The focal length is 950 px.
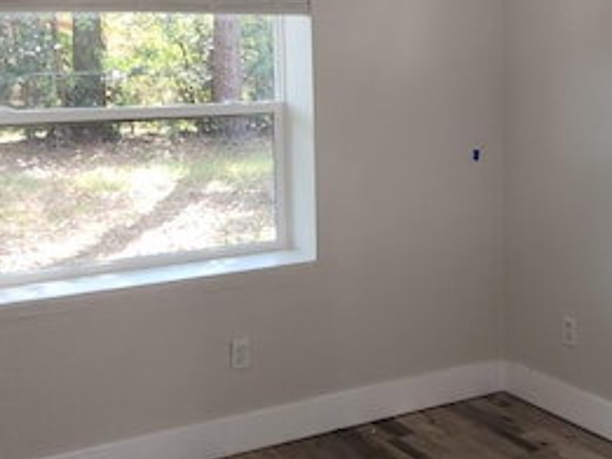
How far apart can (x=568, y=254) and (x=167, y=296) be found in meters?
1.58

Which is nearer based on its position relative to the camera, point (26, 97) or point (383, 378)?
point (26, 97)

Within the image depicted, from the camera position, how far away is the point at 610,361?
363 centimetres

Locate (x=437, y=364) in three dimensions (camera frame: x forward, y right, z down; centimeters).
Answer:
(411, 57, 58)

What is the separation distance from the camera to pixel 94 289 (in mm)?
3456

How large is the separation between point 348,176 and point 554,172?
33.4 inches

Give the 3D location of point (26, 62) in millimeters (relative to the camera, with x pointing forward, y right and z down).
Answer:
(3371, -952, -583)

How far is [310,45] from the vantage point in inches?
144

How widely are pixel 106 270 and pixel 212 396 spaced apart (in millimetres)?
613

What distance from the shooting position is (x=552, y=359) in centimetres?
396

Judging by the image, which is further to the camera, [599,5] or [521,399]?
[521,399]

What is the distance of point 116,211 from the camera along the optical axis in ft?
11.9

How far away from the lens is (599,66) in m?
3.52

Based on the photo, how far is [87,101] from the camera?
3.50 metres

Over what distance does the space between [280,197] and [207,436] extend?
96 centimetres

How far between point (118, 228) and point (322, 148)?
2.69 ft

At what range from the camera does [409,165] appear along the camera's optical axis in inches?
154

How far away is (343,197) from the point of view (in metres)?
3.80

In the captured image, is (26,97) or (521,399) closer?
(26,97)

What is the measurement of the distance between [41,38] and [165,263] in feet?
3.10

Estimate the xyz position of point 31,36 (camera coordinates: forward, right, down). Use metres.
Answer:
(3.36, -0.94, -0.67)
